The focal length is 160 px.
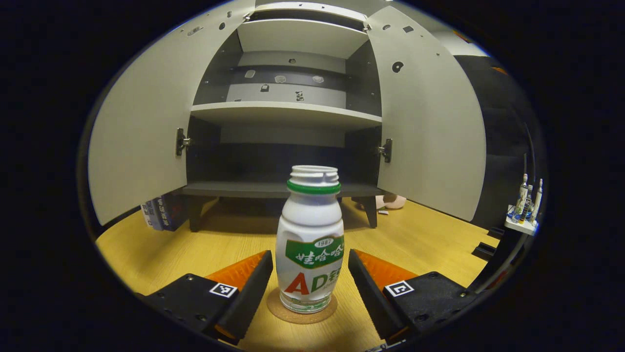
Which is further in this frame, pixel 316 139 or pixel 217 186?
pixel 316 139

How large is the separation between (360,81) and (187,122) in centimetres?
55.0

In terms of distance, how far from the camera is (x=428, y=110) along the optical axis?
199 millimetres

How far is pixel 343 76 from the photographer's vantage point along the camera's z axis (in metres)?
0.548

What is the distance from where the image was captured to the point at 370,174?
400 mm

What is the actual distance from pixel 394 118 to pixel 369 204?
0.247 metres

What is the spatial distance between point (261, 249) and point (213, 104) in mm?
356

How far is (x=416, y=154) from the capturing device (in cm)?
24.7

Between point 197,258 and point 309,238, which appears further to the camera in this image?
point 197,258

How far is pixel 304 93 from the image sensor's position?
1.774 ft

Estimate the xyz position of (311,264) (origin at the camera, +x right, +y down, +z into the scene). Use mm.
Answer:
(0, 75, 103)

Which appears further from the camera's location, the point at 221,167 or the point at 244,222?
the point at 221,167

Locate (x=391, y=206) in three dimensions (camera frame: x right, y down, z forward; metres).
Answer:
(0.293, 0.117, 0.510)

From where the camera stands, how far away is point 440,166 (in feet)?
0.634

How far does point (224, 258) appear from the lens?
0.232 meters

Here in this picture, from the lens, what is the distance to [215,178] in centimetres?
36.7

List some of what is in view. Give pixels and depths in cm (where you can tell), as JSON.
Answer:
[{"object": "cabinet", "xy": [285, 114], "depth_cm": 32.4}, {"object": "dark bottom shelf", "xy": [273, 189], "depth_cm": 32.4}, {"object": "white bottle", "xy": [310, 247], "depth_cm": 10.2}, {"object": "round coaster", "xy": [302, 318]}]

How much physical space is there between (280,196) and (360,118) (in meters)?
0.264
